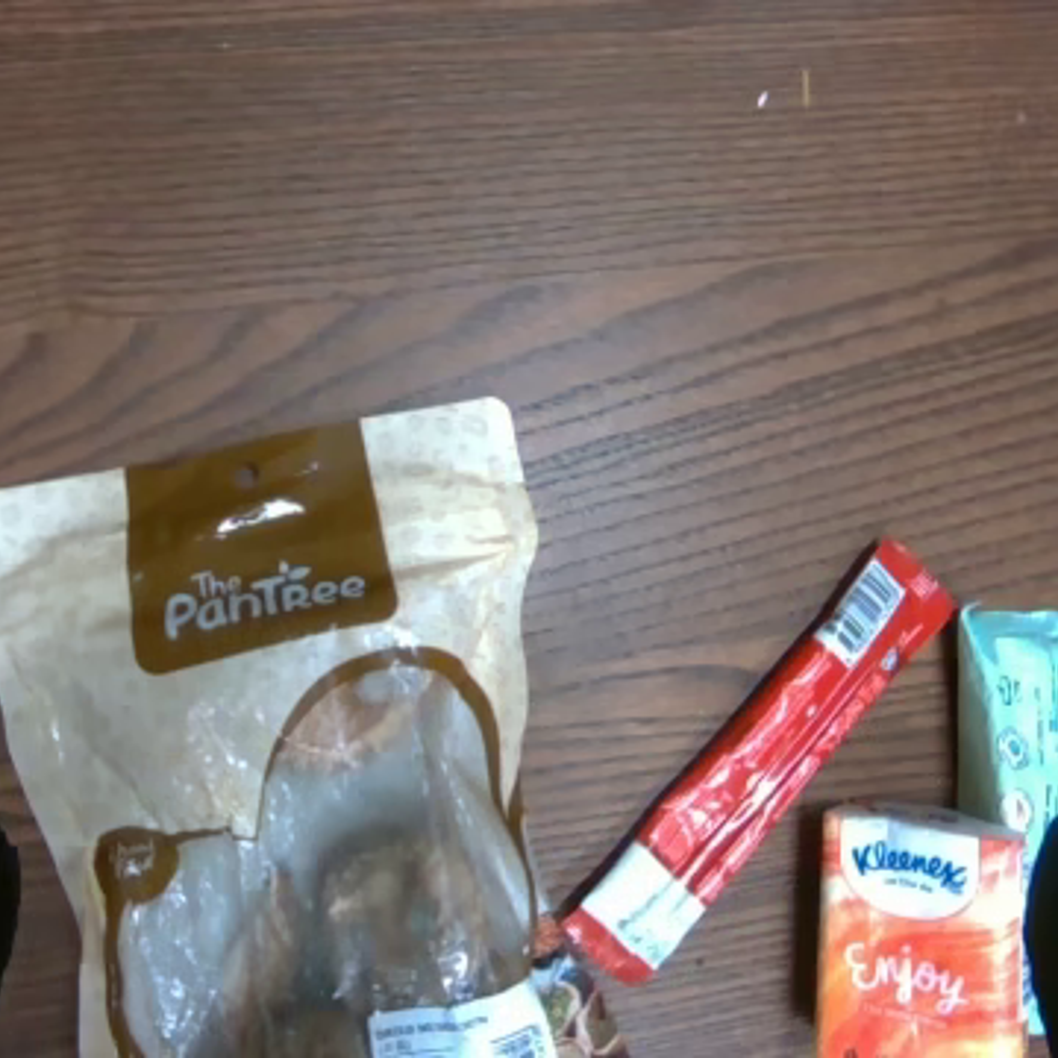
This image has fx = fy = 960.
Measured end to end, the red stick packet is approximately 157 mm.
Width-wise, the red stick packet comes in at 30 mm.
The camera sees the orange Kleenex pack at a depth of 268 mm.
